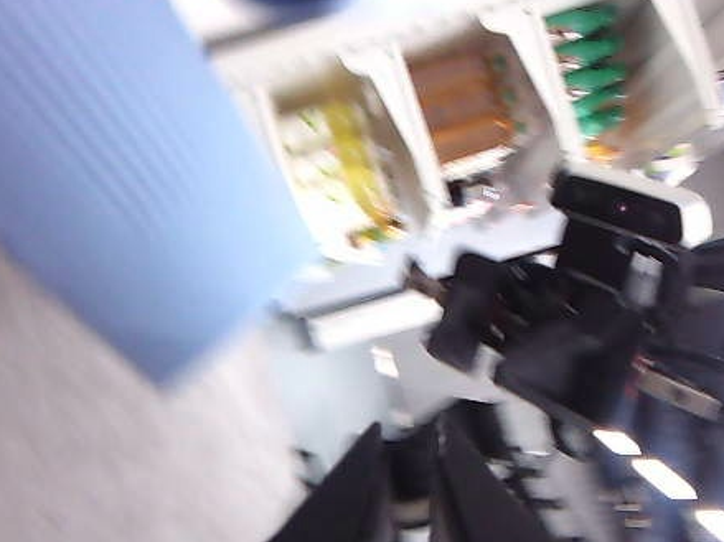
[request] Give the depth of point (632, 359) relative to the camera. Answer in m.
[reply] 0.336 m or so.
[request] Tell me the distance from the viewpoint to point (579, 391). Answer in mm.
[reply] About 324 mm.
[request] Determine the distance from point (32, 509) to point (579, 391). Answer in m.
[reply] roughly 0.256 m
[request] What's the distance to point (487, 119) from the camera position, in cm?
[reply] Approximately 166.2 cm.
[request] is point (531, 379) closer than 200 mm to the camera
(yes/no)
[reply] no
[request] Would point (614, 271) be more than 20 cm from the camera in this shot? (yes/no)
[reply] yes
